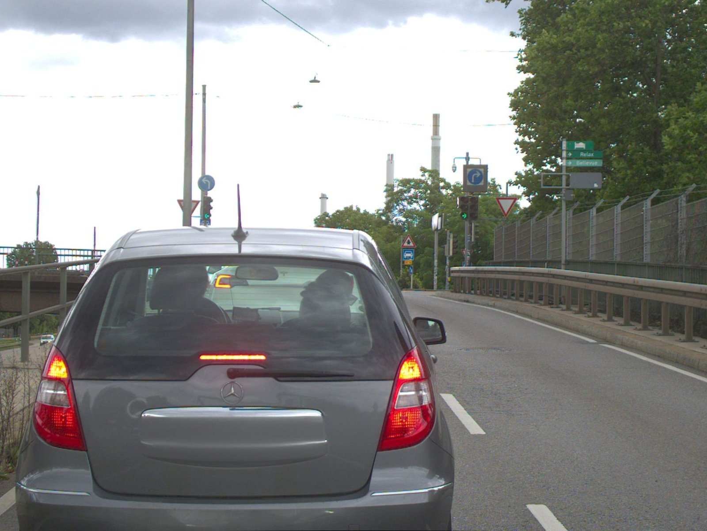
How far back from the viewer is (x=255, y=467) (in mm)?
5704

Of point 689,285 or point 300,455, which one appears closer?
point 300,455

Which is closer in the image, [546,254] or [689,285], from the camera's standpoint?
[689,285]

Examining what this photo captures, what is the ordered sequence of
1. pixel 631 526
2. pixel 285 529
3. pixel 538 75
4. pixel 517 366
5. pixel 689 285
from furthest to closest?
pixel 538 75 → pixel 689 285 → pixel 517 366 → pixel 631 526 → pixel 285 529

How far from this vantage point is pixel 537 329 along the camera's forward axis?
26.4 meters

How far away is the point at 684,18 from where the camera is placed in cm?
3459

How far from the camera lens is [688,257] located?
24710mm

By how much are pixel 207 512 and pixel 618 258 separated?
26181mm

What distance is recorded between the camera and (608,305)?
27587mm

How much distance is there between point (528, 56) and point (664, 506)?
27997 millimetres

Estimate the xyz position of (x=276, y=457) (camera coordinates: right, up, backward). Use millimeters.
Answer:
(-291, -723, -5739)

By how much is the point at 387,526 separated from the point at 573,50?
31.9 metres

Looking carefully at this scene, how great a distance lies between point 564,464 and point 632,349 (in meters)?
11.1

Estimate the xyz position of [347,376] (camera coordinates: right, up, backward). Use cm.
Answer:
(-2, -43, -585)

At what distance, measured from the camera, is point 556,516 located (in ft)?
28.0

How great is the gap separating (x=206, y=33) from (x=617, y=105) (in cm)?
1480

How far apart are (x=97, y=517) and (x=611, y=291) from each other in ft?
72.0

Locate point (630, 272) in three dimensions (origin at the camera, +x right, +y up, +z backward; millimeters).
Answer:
(5244, -130, -28696)

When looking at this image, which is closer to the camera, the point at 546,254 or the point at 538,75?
the point at 538,75

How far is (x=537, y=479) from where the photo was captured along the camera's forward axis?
32.3 feet

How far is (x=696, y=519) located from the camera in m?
8.46

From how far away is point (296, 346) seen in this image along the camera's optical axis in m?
6.18

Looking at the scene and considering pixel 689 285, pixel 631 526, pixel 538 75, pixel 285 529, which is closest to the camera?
pixel 285 529
